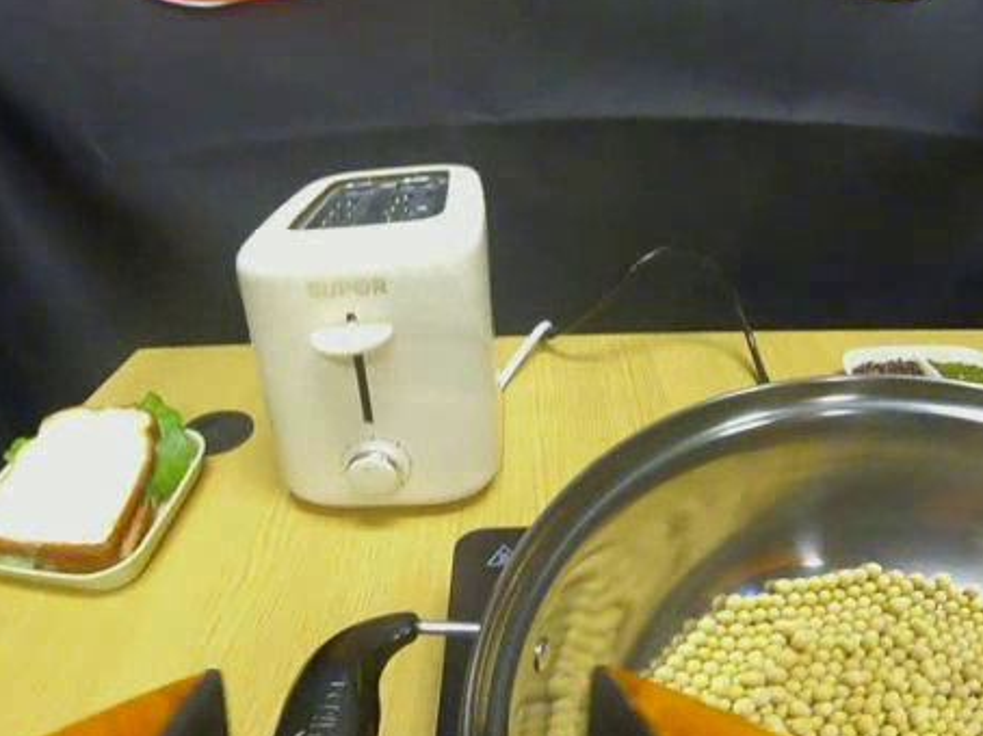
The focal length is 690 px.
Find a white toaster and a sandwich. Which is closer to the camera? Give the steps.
White toaster: at (367, 258), depth ~ 30.3 cm
Sandwich: at (96, 468), depth ~ 34.5 cm
Compare the depths: 30.3 < 34.5
Closer: white toaster
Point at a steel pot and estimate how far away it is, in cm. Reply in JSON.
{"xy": [808, 475], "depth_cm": 21.9}
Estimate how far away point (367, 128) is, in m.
0.550
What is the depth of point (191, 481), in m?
0.380
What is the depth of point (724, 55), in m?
0.492
